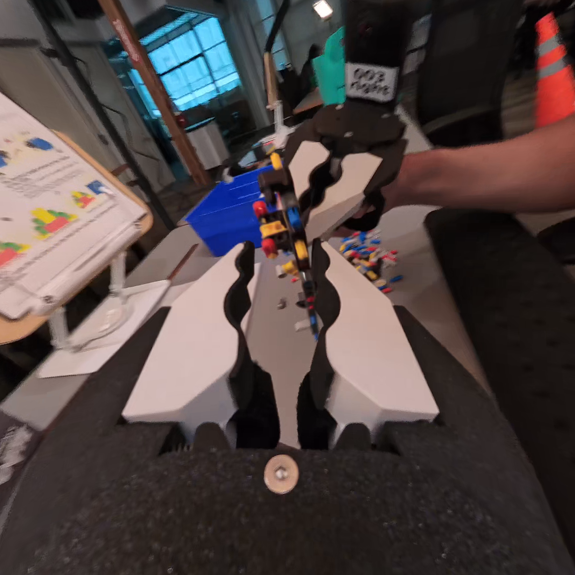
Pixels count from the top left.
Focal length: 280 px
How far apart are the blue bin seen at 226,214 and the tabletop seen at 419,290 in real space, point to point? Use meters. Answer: 0.361 m
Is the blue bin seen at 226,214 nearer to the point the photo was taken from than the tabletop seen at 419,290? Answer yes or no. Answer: No
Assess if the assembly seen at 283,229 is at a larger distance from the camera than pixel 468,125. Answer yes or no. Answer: No
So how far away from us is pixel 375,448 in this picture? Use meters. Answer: 0.068 m
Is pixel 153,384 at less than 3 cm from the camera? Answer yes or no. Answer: No
